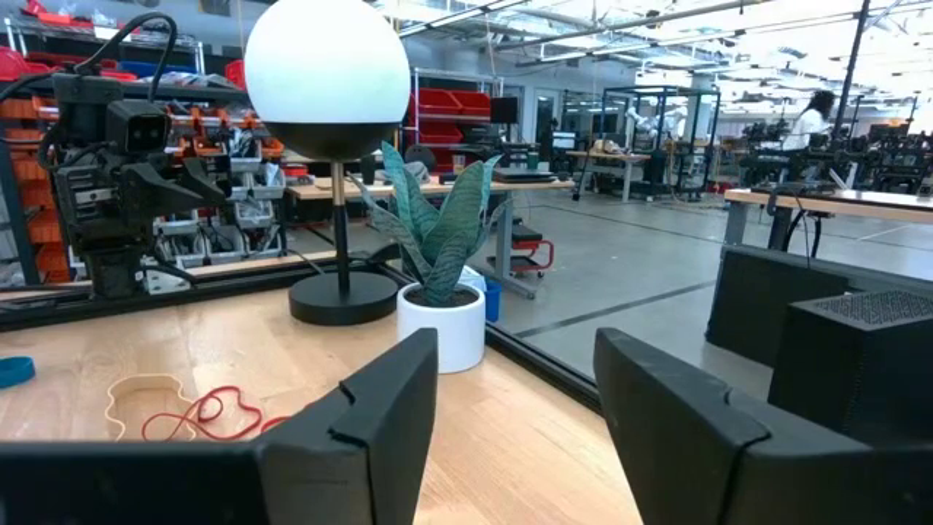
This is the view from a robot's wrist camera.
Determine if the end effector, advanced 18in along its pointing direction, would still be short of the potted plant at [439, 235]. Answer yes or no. no
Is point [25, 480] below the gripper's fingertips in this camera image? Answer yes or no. Yes.
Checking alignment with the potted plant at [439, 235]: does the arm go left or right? Left, I think.
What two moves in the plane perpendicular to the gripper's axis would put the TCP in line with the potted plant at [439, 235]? It's 1.6in left and 3.2in down in the gripper's frame.
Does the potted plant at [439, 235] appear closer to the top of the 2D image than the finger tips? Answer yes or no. Yes.
